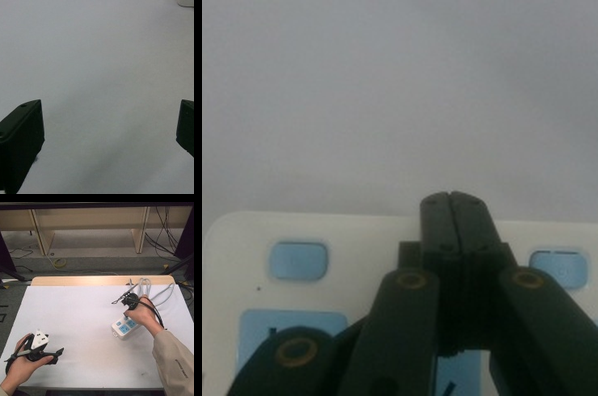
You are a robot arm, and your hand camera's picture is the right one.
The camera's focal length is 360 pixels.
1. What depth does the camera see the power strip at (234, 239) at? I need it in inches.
approx. 4.7 inches
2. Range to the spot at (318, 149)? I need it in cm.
approx. 15.4 centimeters
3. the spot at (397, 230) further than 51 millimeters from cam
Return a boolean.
true
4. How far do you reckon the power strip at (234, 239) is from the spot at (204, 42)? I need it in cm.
approx. 9.8 centimeters
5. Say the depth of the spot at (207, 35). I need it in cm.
approx. 16.2 centimeters
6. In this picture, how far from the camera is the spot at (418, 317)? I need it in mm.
approx. 61 millimeters
